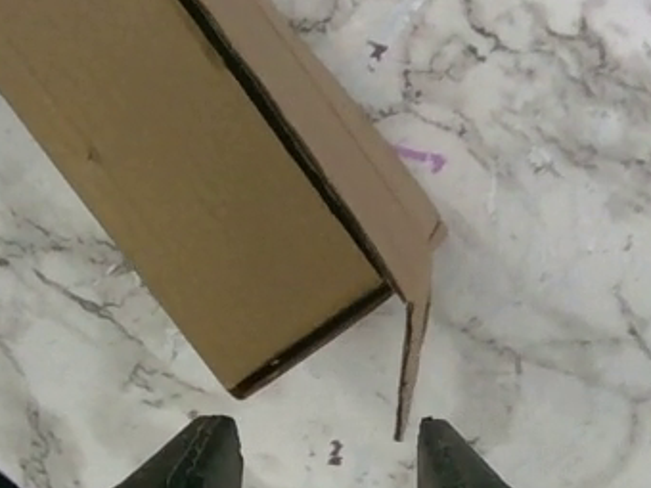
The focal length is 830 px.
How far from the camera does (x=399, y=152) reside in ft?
0.90

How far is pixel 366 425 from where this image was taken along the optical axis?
11.26 inches

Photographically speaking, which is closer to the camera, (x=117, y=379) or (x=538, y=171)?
(x=538, y=171)

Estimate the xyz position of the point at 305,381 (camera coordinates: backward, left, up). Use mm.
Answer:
(-289, 7, -48)

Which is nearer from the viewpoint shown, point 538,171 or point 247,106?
point 247,106

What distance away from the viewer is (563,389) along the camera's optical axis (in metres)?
0.27

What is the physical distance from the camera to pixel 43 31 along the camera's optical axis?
0.20 m

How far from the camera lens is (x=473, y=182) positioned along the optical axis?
270 millimetres

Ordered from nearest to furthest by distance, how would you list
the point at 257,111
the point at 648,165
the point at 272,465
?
the point at 257,111, the point at 648,165, the point at 272,465

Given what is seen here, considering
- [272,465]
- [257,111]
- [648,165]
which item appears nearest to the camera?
[257,111]

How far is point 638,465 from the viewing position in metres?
0.27

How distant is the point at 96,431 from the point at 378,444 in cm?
10.6

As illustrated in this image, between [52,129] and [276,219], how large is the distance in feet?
0.19

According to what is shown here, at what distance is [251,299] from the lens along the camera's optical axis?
0.19 metres

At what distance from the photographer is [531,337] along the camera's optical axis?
27.1 centimetres

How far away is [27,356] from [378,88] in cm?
16.1

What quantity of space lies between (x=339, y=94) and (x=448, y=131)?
0.121 feet

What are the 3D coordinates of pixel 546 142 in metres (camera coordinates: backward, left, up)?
(-0.264, -0.070, 0.032)

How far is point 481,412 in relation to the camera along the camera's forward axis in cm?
27.7

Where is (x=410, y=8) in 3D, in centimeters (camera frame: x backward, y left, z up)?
(-26.9, -2.7, 7.3)

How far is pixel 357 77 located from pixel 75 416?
6.30 inches

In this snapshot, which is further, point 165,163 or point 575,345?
point 575,345

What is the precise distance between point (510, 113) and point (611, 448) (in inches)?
4.55
